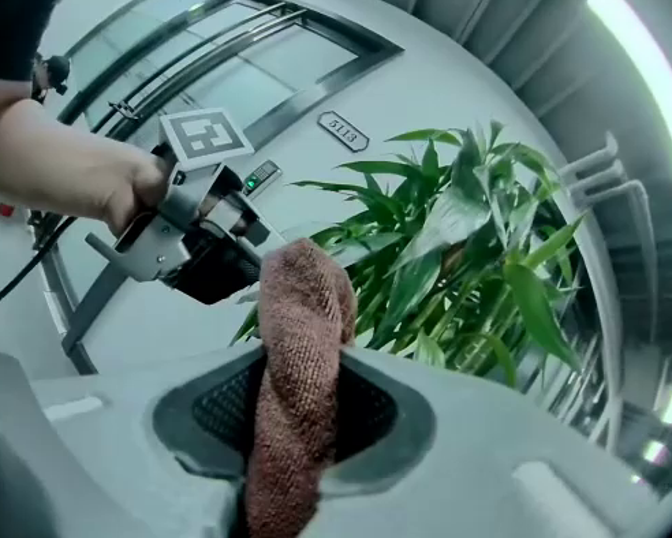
Q1. what is distance of the brown cloth at (x=299, y=296) to the camera
A1. 0.093 meters

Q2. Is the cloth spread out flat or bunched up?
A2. It is bunched up into a long, twisted shape.

Q3. Is the camera more than 0.2 meters away from the spot at (x=325, y=327)?
A3. no

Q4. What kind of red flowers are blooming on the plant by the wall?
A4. The plant has no red flowers in view, only green leaves and stems.

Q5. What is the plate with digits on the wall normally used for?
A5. Showing a room number

